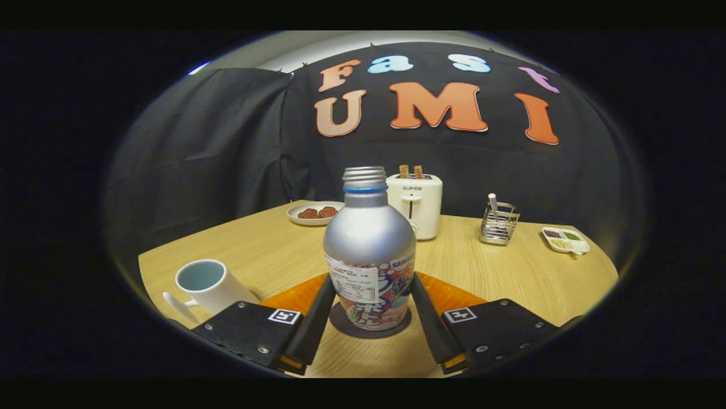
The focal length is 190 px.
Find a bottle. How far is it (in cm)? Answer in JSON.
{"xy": [369, 242], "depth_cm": 10.0}
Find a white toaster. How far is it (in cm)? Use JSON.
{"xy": [414, 193], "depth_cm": 39.2}
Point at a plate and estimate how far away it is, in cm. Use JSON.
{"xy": [316, 205], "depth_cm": 68.5}
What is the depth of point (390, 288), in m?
0.112
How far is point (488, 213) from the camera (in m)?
0.378
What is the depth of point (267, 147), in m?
0.832
